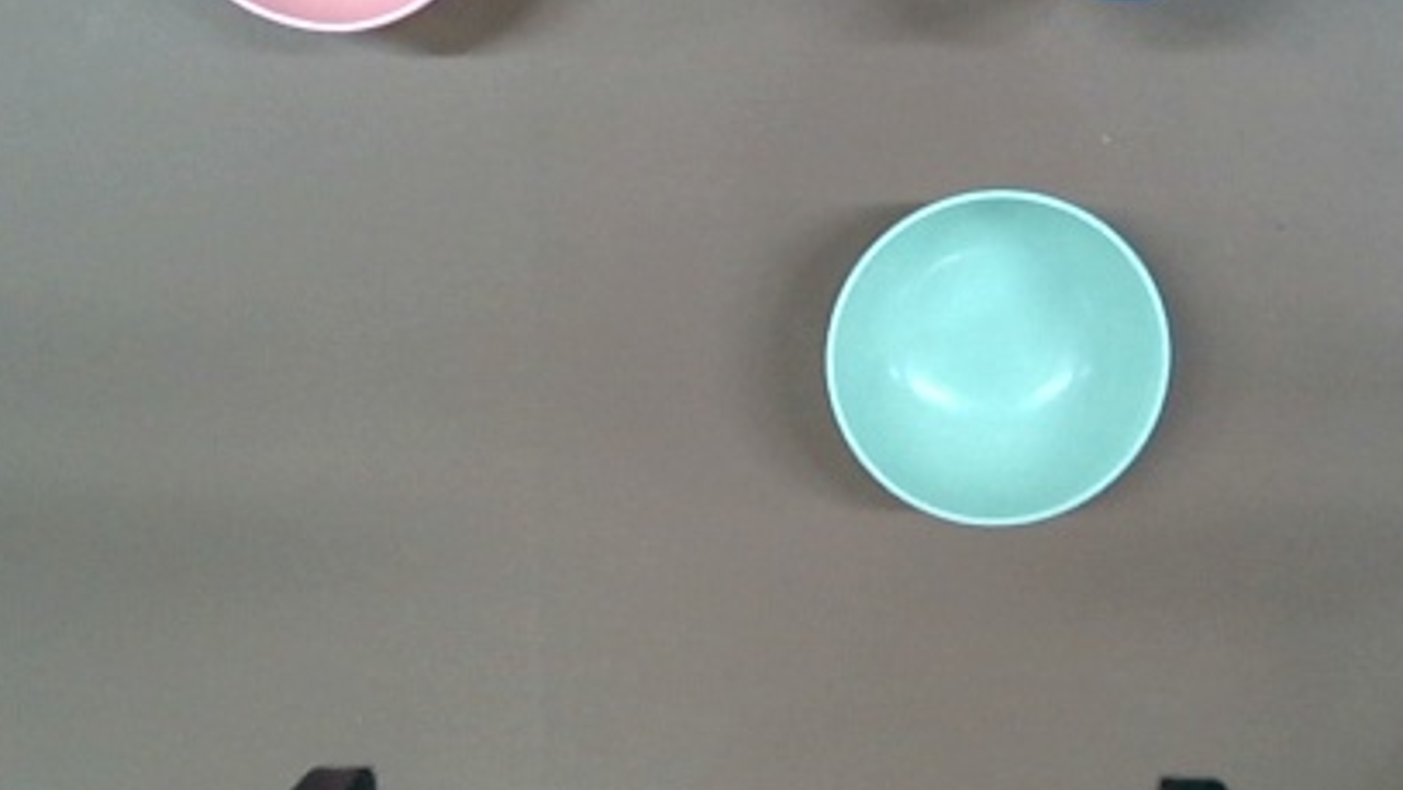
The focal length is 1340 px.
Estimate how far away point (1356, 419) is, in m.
0.586
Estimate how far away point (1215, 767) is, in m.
0.618
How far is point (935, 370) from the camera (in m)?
0.573
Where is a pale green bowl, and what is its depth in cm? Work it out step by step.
Position in the image: (997, 357)
Endpoints: (825, 358), (1170, 358)
Size in the image = 1170 - 825 = 345 px
Physical size ~ 13.9 cm
Depth = focal length * physical size / size in the image = 1340 * 13.9 / 345 = 54.0 cm
